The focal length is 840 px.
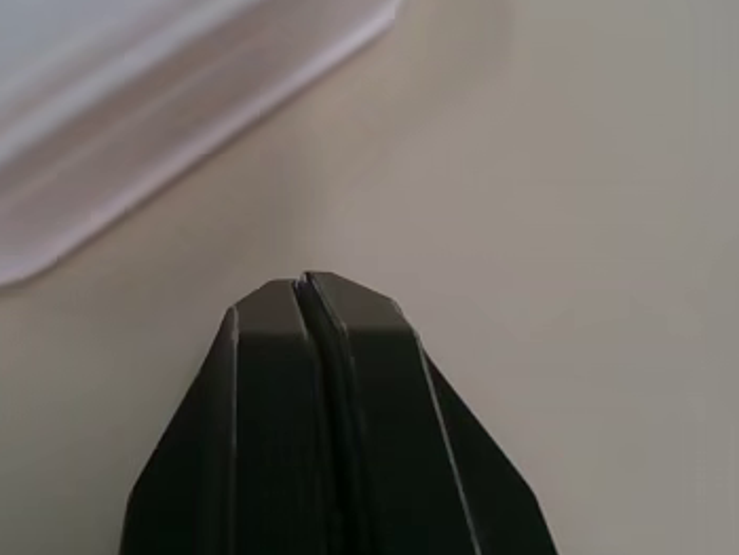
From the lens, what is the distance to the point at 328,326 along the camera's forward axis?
0.07m

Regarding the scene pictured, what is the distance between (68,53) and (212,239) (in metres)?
0.03

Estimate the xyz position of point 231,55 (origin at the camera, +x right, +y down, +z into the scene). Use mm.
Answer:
(-17, -28, 102)

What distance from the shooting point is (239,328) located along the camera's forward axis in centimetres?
7.7

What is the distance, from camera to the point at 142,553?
0.06 m

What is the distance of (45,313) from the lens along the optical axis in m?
0.10

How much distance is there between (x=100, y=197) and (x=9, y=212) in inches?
0.54

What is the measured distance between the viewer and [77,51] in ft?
0.27

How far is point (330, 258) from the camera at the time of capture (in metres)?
0.11

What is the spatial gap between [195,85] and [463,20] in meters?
0.05

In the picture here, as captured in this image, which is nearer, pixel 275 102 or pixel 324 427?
pixel 324 427

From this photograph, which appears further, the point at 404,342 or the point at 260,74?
the point at 260,74

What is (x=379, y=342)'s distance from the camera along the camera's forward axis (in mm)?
70

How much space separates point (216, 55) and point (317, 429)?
0.05 metres

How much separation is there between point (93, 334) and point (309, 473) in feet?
0.16

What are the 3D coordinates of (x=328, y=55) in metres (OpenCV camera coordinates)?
(-0.006, -0.032, 0.121)

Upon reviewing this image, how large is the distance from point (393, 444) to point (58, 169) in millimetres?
53

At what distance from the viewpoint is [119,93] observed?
8.8 cm

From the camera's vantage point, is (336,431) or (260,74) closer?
(336,431)

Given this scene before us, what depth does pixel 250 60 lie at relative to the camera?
0.11m

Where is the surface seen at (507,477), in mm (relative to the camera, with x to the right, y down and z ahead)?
(10, 15, 66)
